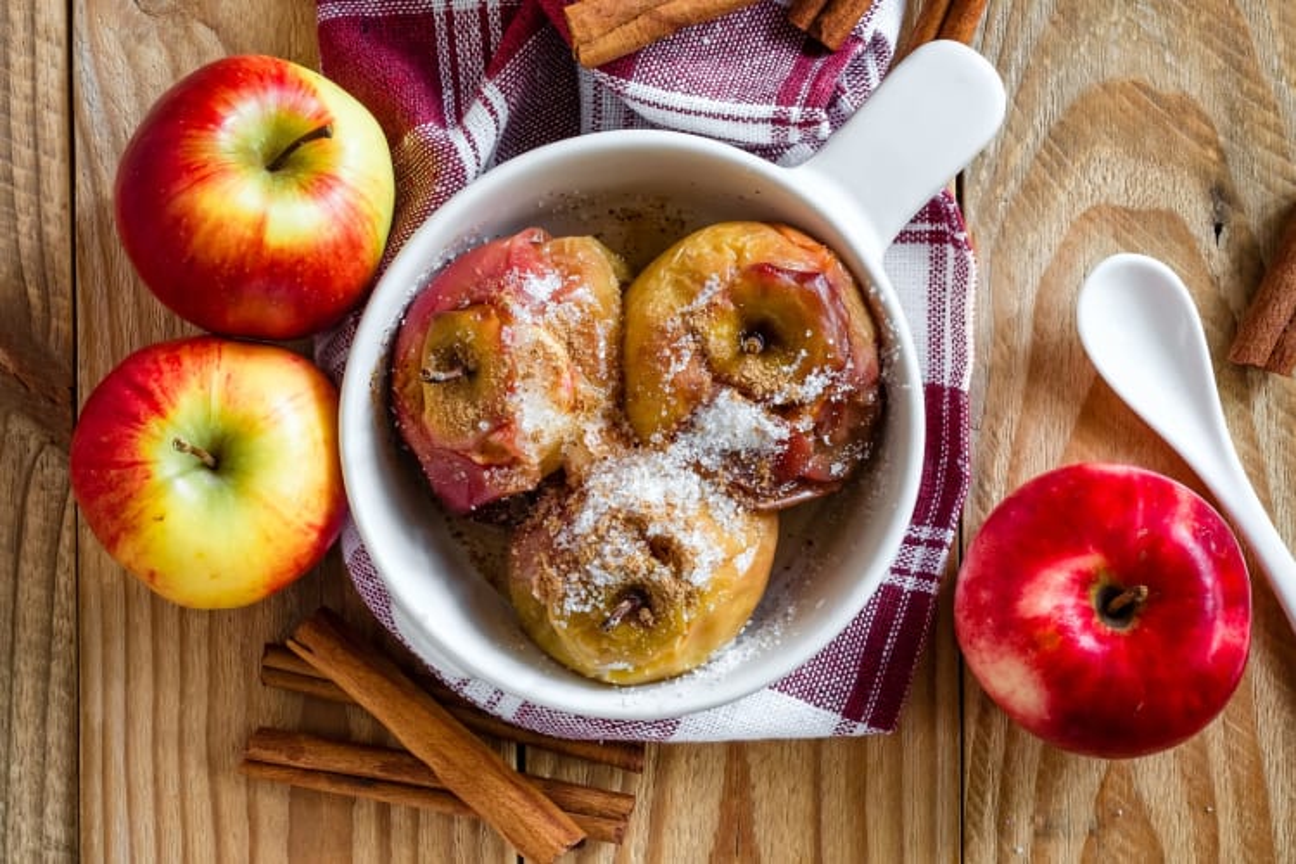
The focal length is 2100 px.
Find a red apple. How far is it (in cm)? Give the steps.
Location: (1106, 609)
Opposite edges: (982, 529), (1231, 692)
Span in pixels = √((1231 − 982)² + (692 − 529)²) = 298 px
Physical span ≈ 7.3 cm
Distance from the camera = focal length × physical span / span in pixels = 2100 × 7.3 / 298 = 51.4 cm
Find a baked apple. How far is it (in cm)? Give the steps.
Location: (756, 353)
Opposite edges: (669, 249), (852, 467)
Span in pixels = √((852 − 669)² + (467 − 249)²) = 285 px
Physical span ≈ 6.5 cm
Distance from the camera = focal length × physical span / span in pixels = 2100 × 6.5 / 285 = 47.9 cm
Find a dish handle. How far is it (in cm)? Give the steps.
Location: (911, 137)
Opposite edges: (851, 199), (985, 59)
Span in pixels = √((985 − 851)² + (199 − 59)²) = 194 px
Physical span ≈ 4.5 cm
Distance from the camera = focal length × physical span / span in pixels = 2100 × 4.5 / 194 = 48.7 cm
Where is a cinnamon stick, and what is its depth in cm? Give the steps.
Location: (413, 773)
Opposite edges: (247, 742), (628, 818)
Span in pixels = √((628 − 247)² + (818 − 742)²) = 389 px
Physical span ≈ 10.0 cm
Distance from the camera = focal length × physical span / span in pixels = 2100 × 10.0 / 389 = 54.0 cm
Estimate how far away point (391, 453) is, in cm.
50.8
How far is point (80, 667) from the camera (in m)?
0.546
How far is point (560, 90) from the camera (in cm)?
53.8
